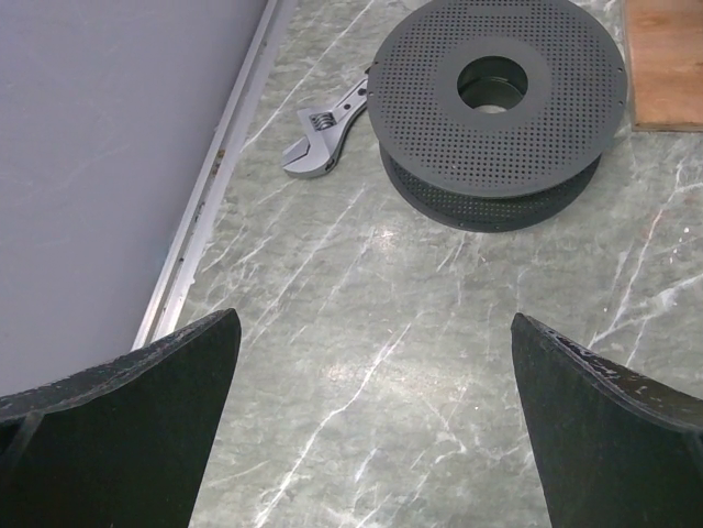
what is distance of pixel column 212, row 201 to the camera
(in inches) Somewhere near 18.7 inches.
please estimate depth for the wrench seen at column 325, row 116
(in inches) It's roughly 17.7 inches from the lens.
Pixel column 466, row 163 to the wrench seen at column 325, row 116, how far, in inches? Close to 6.4 inches.
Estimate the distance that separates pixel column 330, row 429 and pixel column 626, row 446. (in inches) My estimate is 12.5 inches.
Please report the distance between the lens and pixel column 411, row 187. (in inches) Close to 16.4 inches.
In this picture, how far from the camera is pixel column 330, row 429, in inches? Depth: 14.5 inches.
